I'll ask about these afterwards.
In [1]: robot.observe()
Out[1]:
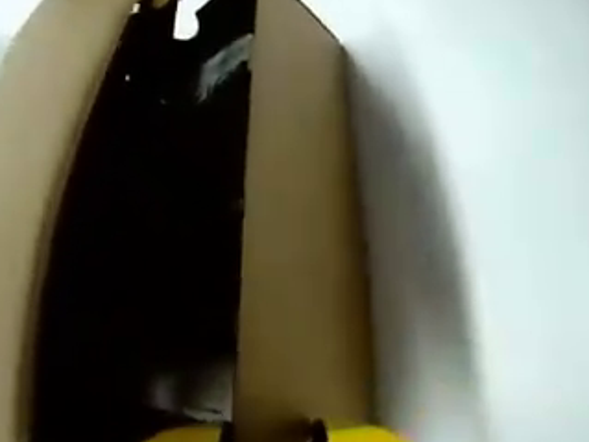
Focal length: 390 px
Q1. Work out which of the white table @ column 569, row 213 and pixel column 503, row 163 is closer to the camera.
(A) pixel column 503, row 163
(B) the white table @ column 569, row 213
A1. B

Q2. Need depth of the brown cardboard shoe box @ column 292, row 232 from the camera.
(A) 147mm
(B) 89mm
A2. A

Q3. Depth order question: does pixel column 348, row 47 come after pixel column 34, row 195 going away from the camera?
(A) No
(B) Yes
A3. B

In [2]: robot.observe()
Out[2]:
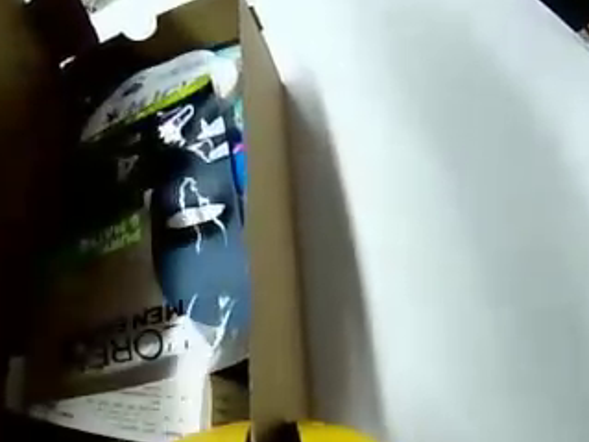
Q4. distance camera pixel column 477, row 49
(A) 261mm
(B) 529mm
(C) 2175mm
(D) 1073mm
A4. A

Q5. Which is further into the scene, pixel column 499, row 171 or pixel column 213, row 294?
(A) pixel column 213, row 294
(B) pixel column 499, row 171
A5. B

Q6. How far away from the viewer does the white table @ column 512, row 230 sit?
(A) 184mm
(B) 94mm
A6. A

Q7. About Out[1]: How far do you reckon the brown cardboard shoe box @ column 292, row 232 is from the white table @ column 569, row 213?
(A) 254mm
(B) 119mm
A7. B

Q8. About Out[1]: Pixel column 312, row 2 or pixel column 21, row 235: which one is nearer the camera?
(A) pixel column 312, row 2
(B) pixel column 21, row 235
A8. B

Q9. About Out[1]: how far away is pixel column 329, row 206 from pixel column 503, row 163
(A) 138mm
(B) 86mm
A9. B

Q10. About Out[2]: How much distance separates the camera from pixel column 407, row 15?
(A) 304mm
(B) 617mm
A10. A

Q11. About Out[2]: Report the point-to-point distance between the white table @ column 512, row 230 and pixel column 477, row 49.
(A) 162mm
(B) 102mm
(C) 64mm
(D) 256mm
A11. A

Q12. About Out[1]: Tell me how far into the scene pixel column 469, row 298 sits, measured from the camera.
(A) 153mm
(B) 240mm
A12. A

